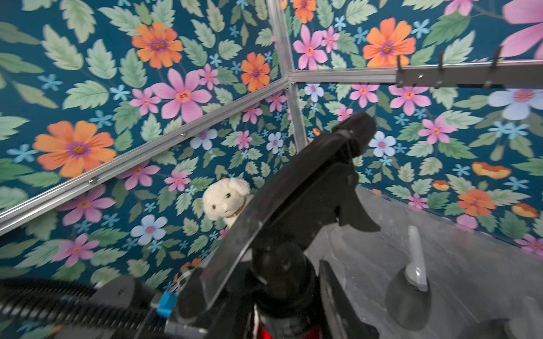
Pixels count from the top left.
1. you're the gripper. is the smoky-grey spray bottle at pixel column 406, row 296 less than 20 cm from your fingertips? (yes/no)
No.
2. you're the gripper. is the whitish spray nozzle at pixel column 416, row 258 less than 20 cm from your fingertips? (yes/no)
No.
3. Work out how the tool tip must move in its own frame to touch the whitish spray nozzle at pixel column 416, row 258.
Right by 22.9 cm, down by 19.0 cm and forward by 16.4 cm.
